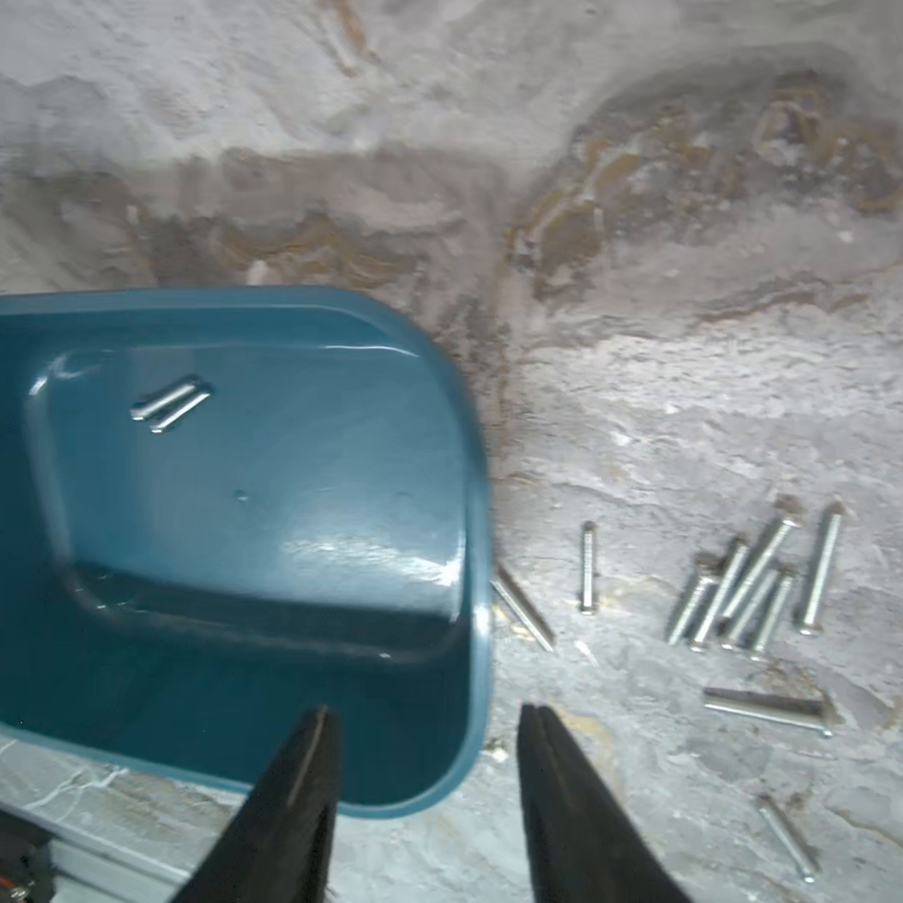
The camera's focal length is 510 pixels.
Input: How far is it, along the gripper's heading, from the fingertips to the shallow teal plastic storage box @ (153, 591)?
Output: 13.6 cm.
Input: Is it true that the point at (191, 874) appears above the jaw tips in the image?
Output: No.
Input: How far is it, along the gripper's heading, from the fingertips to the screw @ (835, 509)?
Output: 8.8 cm.
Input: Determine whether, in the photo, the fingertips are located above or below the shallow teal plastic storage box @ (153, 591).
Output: Below.
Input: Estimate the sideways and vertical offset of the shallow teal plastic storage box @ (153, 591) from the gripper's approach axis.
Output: Left: 14.4 cm / down: 8.9 cm.
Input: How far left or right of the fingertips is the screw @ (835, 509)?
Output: Right: 14.0 cm.
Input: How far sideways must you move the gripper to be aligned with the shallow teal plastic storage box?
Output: Left: 14.4 cm.
